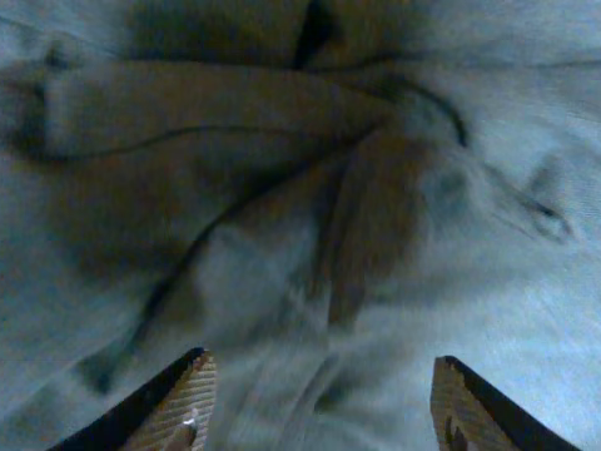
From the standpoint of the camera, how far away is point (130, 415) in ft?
0.210

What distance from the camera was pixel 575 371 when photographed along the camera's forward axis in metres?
0.141

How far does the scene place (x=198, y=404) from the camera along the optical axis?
87 millimetres

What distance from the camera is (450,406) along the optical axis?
81mm

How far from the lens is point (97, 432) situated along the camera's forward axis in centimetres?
5.9

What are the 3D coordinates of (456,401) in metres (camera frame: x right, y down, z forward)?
(0.030, 0.034, 0.077)

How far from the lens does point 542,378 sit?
144mm

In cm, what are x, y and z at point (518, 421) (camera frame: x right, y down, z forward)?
(3.4, 3.1, 6.1)

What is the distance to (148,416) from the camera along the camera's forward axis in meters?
0.064

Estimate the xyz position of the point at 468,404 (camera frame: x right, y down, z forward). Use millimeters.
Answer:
(30, 32, 71)

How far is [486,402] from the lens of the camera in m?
0.066

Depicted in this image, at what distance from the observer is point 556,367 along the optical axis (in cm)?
14.1
